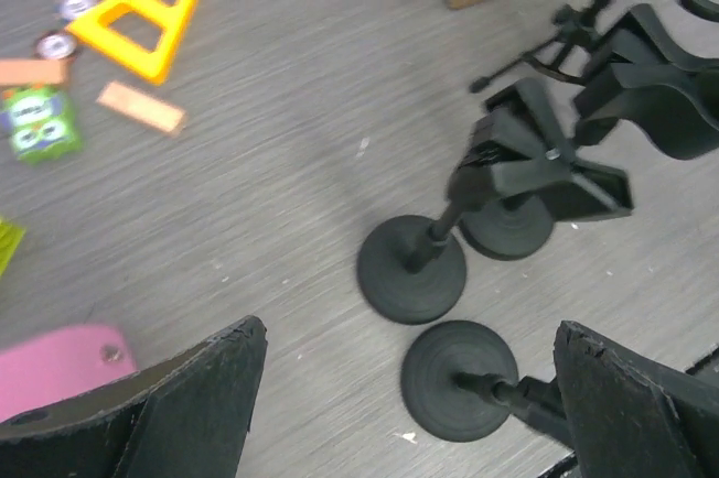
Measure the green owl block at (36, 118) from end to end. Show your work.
True span ≈ 7.0 cm
Edges: (27, 87), (48, 158)
Span in the image = √((48 - 27)² + (158 - 87)²) = 74 px
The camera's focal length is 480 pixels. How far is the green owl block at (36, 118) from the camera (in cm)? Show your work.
Distance = focal length × true span / span in the image = 480 × 7.0 / 74 = 45.4 cm
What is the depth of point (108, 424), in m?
0.072
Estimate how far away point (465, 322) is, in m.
0.468
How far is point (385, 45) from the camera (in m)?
0.520
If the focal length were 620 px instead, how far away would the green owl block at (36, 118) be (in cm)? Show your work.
Distance = focal length × true span / span in the image = 620 × 7.0 / 74 = 58.6 cm
